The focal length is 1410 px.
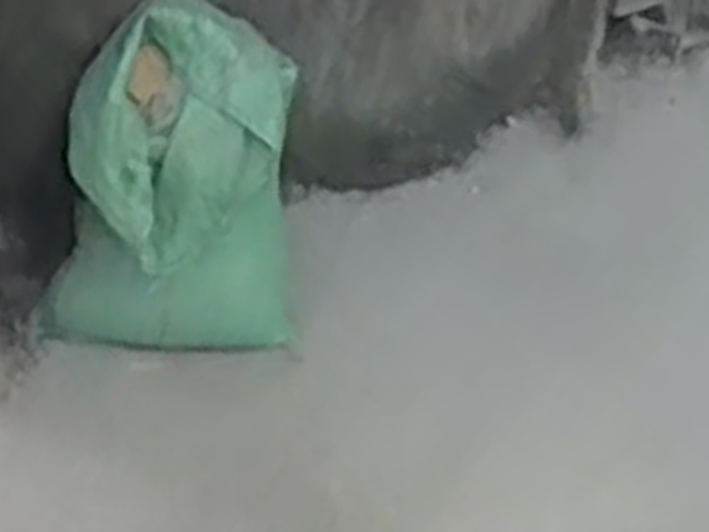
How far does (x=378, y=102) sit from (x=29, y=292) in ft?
1.849

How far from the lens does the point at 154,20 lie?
165.5 centimetres

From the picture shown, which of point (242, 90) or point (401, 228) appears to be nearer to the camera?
point (242, 90)

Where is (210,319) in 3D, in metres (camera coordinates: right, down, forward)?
(-0.191, 0.072, 1.868)

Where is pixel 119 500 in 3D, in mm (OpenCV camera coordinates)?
(-297, 296, 1775)

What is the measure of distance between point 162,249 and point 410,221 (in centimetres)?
51.9

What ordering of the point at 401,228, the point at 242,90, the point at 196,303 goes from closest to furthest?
the point at 242,90
the point at 196,303
the point at 401,228

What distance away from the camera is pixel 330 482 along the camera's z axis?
69.19 inches

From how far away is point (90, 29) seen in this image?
5.807 feet

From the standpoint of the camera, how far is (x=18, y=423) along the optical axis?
1.828 meters

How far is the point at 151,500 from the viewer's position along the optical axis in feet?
5.813

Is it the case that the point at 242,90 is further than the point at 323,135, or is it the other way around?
the point at 323,135

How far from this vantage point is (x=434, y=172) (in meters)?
2.103

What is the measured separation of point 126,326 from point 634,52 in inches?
34.47

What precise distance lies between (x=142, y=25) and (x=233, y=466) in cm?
56.0

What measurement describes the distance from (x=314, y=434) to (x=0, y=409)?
1.379 feet

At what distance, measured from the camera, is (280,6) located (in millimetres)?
1863

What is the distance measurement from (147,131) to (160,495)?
461 mm

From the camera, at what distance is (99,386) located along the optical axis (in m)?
1.846

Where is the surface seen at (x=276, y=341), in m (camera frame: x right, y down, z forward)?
(-0.102, 0.098, 1.846)

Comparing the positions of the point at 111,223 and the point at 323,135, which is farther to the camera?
the point at 323,135

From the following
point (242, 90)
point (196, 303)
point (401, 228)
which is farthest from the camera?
point (401, 228)

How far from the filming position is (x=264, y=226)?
1.754 m
